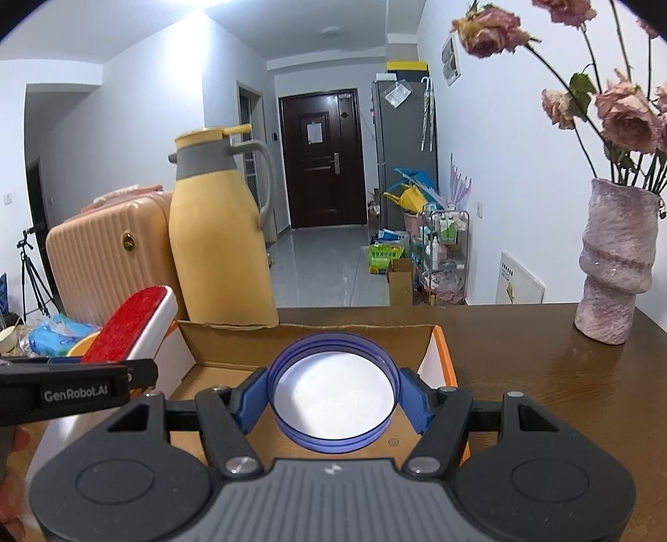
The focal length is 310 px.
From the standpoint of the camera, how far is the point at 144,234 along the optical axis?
1.225 feet

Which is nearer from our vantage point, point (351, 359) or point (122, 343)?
point (351, 359)

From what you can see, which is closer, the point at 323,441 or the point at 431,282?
the point at 323,441

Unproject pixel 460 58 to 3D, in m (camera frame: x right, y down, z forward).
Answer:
(0.766, -1.479, 1.347)

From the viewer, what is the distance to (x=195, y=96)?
6.751 ft

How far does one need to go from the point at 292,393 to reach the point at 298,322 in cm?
35.5

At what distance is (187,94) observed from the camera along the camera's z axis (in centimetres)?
204.4

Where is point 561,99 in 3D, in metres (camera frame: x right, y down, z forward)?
(0.324, -0.288, 0.281)

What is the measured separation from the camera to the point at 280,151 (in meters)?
4.133

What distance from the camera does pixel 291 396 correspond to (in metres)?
0.136

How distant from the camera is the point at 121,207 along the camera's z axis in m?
0.358

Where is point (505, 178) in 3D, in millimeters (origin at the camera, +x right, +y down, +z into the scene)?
(766, -552, 1169)

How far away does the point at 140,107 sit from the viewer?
82.54 inches

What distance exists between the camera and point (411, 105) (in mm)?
2334

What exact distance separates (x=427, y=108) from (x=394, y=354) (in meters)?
2.774

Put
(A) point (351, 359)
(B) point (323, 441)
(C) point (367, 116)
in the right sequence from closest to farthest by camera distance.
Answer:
(B) point (323, 441) → (A) point (351, 359) → (C) point (367, 116)

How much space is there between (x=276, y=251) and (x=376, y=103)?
84.34 inches

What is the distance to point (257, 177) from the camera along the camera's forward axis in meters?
3.678

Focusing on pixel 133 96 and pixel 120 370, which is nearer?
pixel 120 370

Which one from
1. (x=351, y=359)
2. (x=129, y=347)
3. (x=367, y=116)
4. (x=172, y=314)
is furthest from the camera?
(x=367, y=116)

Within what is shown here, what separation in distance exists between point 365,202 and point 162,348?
427.5 cm

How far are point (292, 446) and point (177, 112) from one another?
292.5 centimetres

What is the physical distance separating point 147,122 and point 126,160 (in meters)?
0.447
